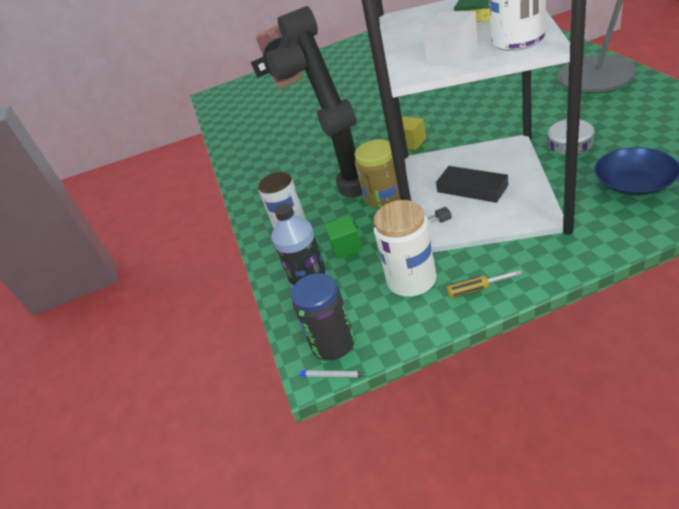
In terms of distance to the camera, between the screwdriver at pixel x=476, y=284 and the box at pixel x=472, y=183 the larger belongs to the box.
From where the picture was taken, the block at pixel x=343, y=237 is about 1001 mm away.
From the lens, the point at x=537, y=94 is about 1298 mm away.
